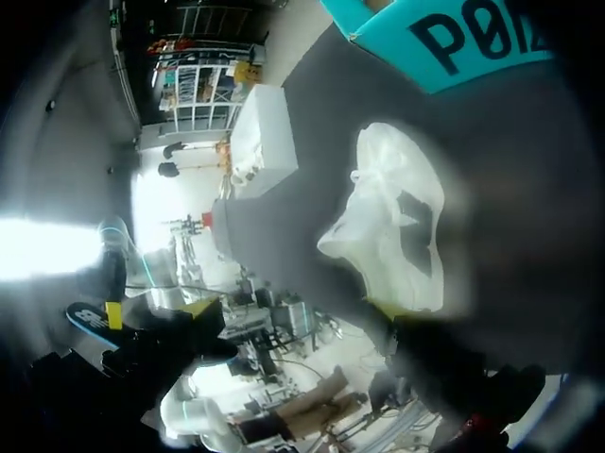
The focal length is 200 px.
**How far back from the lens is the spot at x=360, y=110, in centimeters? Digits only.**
30.0

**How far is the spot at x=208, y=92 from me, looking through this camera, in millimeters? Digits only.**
3019

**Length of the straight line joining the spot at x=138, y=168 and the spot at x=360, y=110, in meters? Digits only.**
5.411

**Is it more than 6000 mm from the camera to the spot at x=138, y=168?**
no

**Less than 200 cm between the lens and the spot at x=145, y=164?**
no

